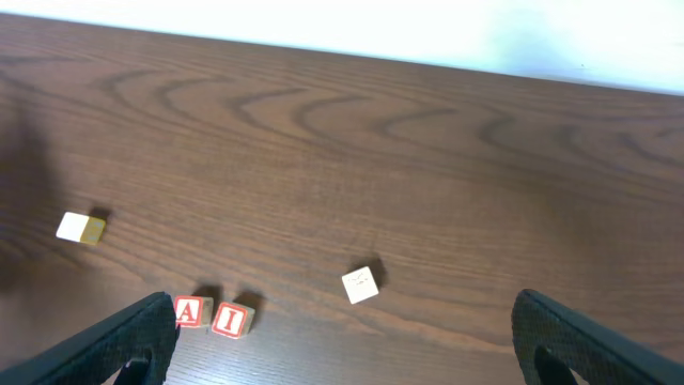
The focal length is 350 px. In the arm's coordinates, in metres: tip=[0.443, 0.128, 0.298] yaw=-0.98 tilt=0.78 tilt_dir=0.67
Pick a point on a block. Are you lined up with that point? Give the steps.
Block: at (359, 282)
Where the gripper would land if it went straight down: (359, 316)
Offset right in the image: about 0.001 m
Offset up in the image: about 0.034 m
Image right, in the arm's axes = (cos(yaw), sin(yaw)) = (cos(-0.98), sin(-0.98)) = (0.557, -0.830)
Image up, in the arm's axes = (-sin(yaw), cos(yaw)) = (0.830, 0.557)
Move = offset right * image right + offset up * image up = 0.001 * (0.557, -0.830) + 0.034 * (0.830, 0.557) = (0.029, 0.018) m
New position = tip + move = (0.443, 0.128) + (0.029, 0.018) = (0.472, 0.146) m
Length of the move = sqrt(0.029^2 + 0.018^2) = 0.034 m
Lined up (within 0.02 m)? 0.034 >= 0.02, so no
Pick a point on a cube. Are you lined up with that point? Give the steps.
Cube: at (233, 319)
Where the gripper would land if it went straight down: (359, 316)
Offset right in the image: about -0.130 m
Offset up in the image: about -0.004 m
Image right, in the arm's axes = (cos(yaw), sin(yaw)) = (cos(-0.98), sin(-0.98)) = (0.557, -0.830)
Image up, in the arm's axes = (-sin(yaw), cos(yaw)) = (0.830, 0.557)
Move = offset right * image right + offset up * image up = -0.130 * (0.557, -0.830) + (-0.004) * (0.830, 0.557) = (-0.076, 0.106) m
New position = tip + move = (0.443, 0.128) + (-0.076, 0.106) = (0.367, 0.234) m
Length of the move = sqrt((-0.076)^2 + 0.106^2) = 0.130 m
Lined up (within 0.02 m)? 0.130 >= 0.02, so no
